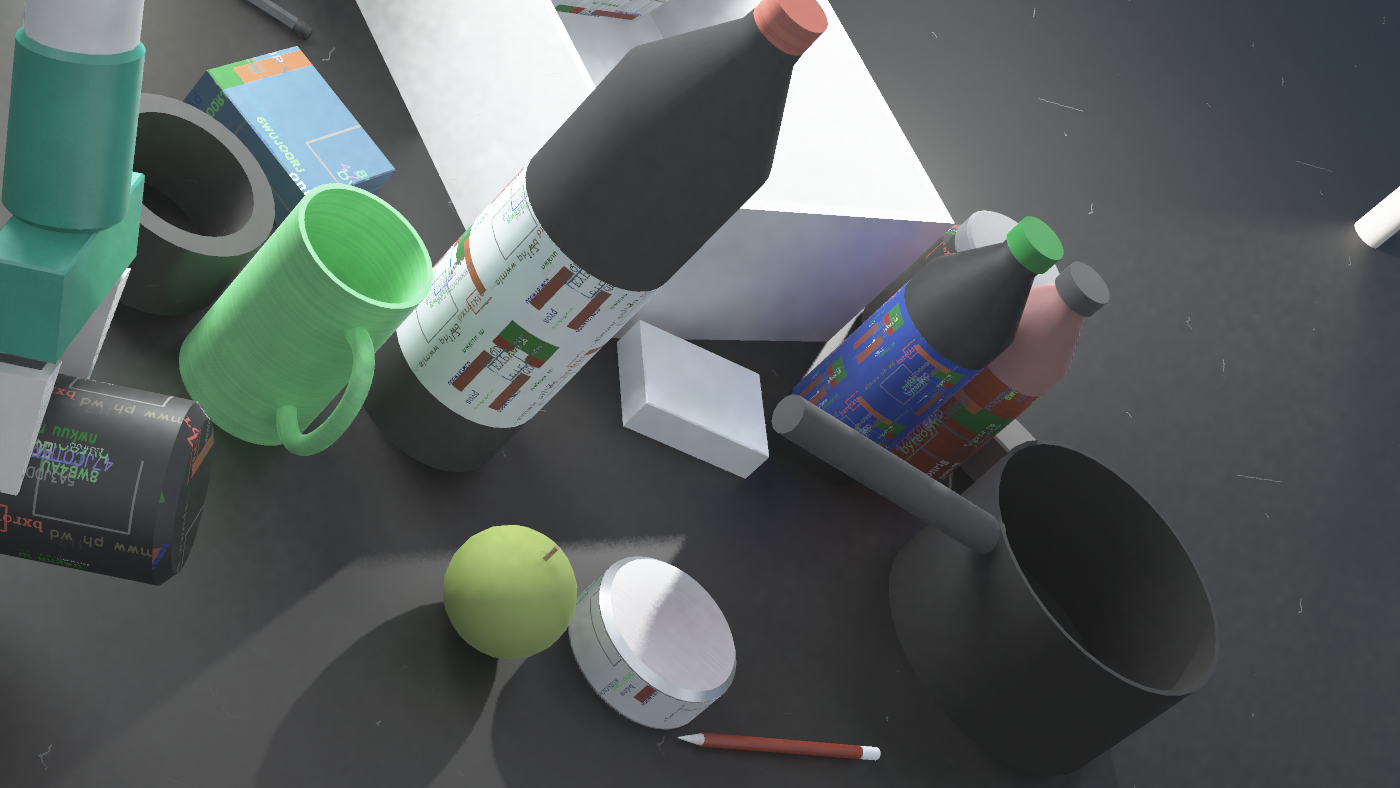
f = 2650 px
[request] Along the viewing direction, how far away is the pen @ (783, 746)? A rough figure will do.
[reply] 1.4m
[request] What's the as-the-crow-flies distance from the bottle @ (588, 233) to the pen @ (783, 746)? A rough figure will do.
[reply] 0.3m
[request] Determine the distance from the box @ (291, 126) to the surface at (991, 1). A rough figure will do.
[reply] 0.8m
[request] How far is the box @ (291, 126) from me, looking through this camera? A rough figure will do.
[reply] 1.4m
